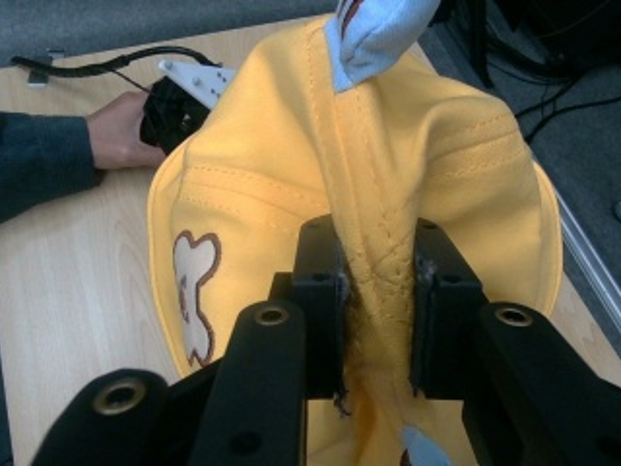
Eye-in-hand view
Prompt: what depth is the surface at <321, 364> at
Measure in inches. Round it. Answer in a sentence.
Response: In this image, the depth of the surface at <321, 364> is roughly 3 inches.

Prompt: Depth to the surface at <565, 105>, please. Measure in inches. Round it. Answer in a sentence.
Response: The surface at <565, 105> is at a depth of 58 inches.

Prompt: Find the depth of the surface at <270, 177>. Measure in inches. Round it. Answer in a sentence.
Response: Looking through the camera, the surface at <270, 177> is about 5 inches away.

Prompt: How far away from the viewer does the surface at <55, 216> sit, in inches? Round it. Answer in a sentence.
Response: Measured from the camera, the surface at <55, 216> is 18 inches away.

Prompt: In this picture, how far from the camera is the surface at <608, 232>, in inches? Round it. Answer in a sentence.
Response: The distance between the camera and the surface at <608, 232> comes out to 50 inches.

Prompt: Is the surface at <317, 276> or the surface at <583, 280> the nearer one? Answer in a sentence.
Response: Between the surface at <317, 276> and the surface at <583, 280>, the lens is nearest to the surface at <317, 276>.

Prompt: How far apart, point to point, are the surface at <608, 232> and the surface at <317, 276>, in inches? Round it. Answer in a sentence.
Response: As the crow flies, the surface at <608, 232> to the surface at <317, 276> is 59 inches.

